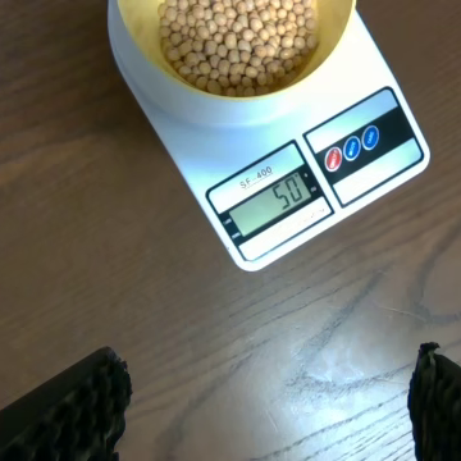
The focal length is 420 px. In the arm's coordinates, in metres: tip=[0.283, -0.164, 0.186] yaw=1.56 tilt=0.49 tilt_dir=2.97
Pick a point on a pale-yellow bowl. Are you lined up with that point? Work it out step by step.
Pale-yellow bowl: pixel (338, 30)
Going straight down, the gripper lands at: (248, 287)
Error right in the picture ≈ 0.042 m
Error up in the picture ≈ 0.140 m
Picture right, in the arm's axes = (cos(yaw), sin(yaw)) = (cos(1.56), sin(1.56)) = (0.011, 1.000)
Picture up, in the arm's axes = (-sin(yaw), cos(yaw)) = (-1.000, 0.011)
Move = error right × picture right + error up × picture up = 0.042 × (0.011, 1.000) + 0.140 × (-1.000, 0.011) = (-0.140, 0.044) m
Goal = tip + move = (0.283, -0.164) + (-0.140, 0.044) = (0.143, -0.120) m
Distance to move = √((-0.140)² + 0.044²) = 0.147 m
Lined up (within 0.02 m)? 0.147 ≥ 0.02, so no
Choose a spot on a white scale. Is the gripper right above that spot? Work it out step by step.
White scale: pixel (191, 138)
Going straight down, the gripper lands at: (248, 287)
Error right in the picture ≈ -0.038 m
Error up in the picture ≈ 0.095 m
Picture right, in the arm's axes = (cos(yaw), sin(yaw)) = (cos(1.56), sin(1.56)) = (0.011, 1.000)
Picture up, in the arm's axes = (-sin(yaw), cos(yaw)) = (-1.000, 0.011)
Move = error right × picture right + error up × picture up = -0.038 × (0.011, 1.000) + 0.095 × (-1.000, 0.011) = (-0.095, -0.037) m
Goal = tip + move = (0.283, -0.164) + (-0.095, -0.037) = (0.188, -0.201) m
Distance to move = √((-0.095)² + (-0.037)²) = 0.102 m
Lined up (within 0.02 m)? 0.102 ≥ 0.02, so no
